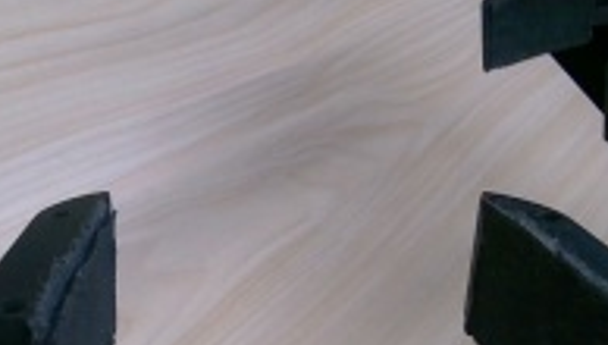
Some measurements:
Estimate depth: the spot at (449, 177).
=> approximately 41.5 centimetres
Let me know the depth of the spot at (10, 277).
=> approximately 7.1 centimetres
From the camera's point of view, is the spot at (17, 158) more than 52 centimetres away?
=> no
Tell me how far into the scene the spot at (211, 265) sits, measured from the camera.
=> approximately 28.8 centimetres
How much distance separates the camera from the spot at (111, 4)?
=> approximately 33.8 centimetres
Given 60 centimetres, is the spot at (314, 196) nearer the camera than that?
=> yes
